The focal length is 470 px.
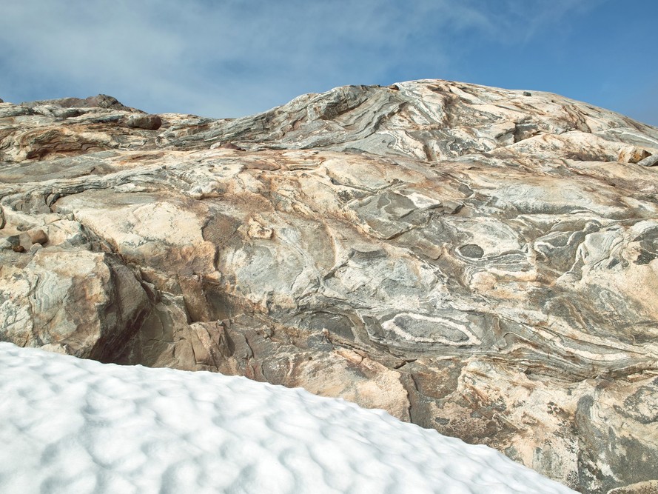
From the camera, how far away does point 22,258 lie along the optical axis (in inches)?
238

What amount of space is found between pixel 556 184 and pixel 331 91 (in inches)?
239

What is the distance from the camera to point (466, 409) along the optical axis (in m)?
5.24

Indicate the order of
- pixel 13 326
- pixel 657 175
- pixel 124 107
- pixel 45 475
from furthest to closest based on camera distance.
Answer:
pixel 124 107, pixel 657 175, pixel 13 326, pixel 45 475

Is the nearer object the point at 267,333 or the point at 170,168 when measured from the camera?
the point at 267,333

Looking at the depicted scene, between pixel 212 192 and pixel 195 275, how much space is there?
1.67 meters

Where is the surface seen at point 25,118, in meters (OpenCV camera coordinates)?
(-7.56, -3.21, 11.82)

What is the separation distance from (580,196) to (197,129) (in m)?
8.99

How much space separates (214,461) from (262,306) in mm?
3600

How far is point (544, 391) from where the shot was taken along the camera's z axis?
518cm

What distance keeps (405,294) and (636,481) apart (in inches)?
120

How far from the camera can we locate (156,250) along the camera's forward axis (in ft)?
21.4

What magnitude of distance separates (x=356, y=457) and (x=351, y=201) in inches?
186

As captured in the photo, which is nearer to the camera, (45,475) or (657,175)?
(45,475)

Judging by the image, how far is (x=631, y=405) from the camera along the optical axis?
15.7ft

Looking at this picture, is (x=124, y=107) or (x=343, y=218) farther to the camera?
(x=124, y=107)

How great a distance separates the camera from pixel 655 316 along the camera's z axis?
5292mm

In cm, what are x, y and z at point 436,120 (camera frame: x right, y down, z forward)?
(236, -278, 1032)

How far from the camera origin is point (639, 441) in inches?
180

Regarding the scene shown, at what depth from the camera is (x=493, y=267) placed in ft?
20.5

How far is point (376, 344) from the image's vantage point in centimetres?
592

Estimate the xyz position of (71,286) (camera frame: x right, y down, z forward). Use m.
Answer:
(-3.06, 0.48, 5.63)

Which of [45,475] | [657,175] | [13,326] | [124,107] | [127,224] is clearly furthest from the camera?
[124,107]
